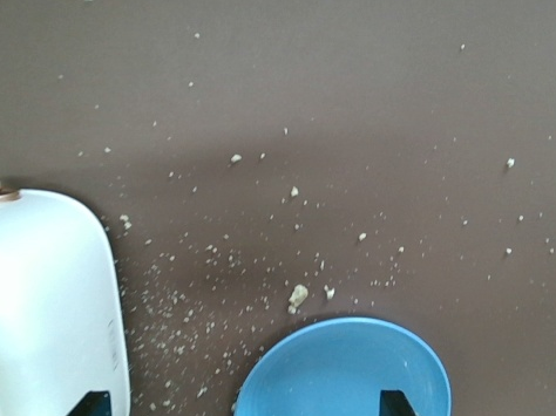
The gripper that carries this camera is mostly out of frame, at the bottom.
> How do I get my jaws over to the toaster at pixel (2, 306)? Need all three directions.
Left 11.8 cm; up 2.2 cm; forward 4.8 cm.
